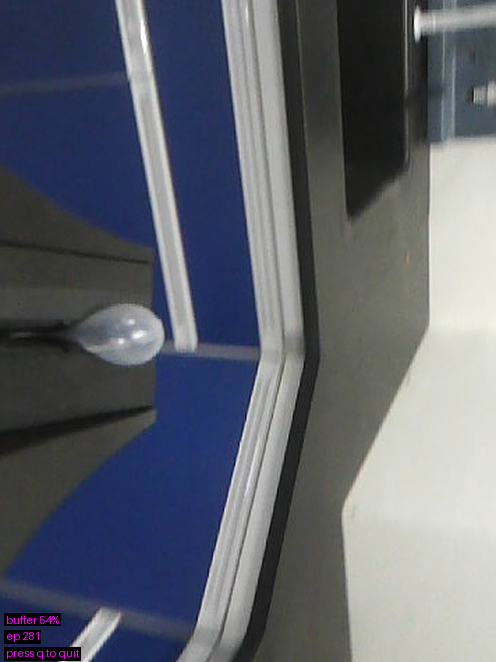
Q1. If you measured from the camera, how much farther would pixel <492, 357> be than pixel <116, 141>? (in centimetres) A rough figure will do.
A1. 54 centimeters

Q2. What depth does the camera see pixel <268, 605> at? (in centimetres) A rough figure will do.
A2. 82 centimeters

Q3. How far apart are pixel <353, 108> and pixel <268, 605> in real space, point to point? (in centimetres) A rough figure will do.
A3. 94 centimeters

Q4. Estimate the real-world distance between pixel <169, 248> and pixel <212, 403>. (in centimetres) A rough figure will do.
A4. 23 centimeters

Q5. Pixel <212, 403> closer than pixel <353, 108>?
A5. yes

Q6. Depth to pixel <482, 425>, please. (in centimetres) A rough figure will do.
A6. 123 centimeters

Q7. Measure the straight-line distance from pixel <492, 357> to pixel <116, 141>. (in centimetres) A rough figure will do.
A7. 95 centimeters

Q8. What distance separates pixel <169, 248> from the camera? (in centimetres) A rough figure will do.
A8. 97 centimeters

